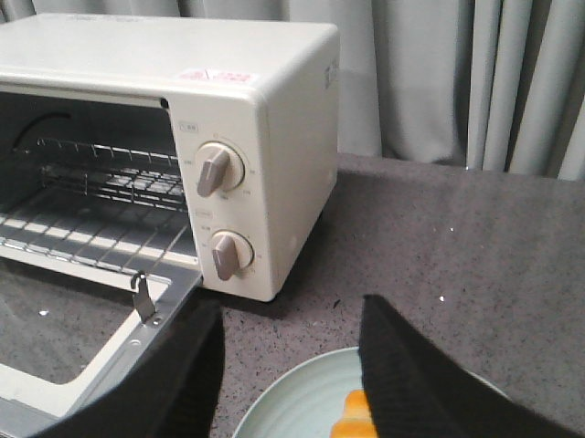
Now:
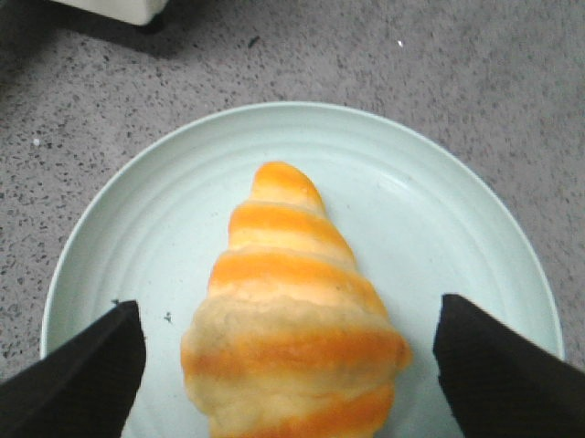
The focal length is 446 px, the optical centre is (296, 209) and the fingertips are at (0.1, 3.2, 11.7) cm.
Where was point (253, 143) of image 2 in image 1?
[341, 377]
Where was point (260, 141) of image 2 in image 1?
[347, 375]
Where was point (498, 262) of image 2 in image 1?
out of view
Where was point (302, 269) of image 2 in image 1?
out of view
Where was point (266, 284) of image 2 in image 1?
out of view
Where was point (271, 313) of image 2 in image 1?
out of view
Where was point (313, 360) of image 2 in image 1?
out of view
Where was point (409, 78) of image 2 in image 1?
[452, 323]
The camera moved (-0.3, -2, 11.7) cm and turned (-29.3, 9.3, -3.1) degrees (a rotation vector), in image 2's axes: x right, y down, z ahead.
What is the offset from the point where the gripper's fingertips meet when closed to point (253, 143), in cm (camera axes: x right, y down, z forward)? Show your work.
In image 1: (341, 377)
Lens distortion: small, but there's too little parallax to triangulate reliably
Depth by eye ≈ 23.0 cm
Right of the camera = (x - centre x) × depth / focal length = (253 - 296) × 23.0 / 446 = -2.2 cm
Down from the camera = (y - centre y) × depth / focal length = (143 - 209) × 23.0 / 446 = -3.4 cm
From the fingertips = (right, down, depth) - fingertips = (-2.2, -3.4, 23.0) - (0.1, 3.2, 11.7) = (-2.3, -6.6, 11.3) cm
Between the fingers? no
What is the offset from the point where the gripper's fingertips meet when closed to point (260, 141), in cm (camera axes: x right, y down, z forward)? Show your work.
In image 1: (347, 375)
Lens distortion: small, but there's too little parallax to triangulate reliably
Depth by eye ≈ 23.1 cm
Right of the camera = (x - centre x) × depth / focal length = (260 - 296) × 23.1 / 446 = -1.9 cm
Down from the camera = (y - centre y) × depth / focal length = (141 - 209) × 23.1 / 446 = -3.5 cm
From the fingertips = (right, down, depth) - fingertips = (-1.9, -3.5, 23.1) - (0.1, 3.2, 11.7) = (-2.0, -6.7, 11.4) cm
Between the fingers? no
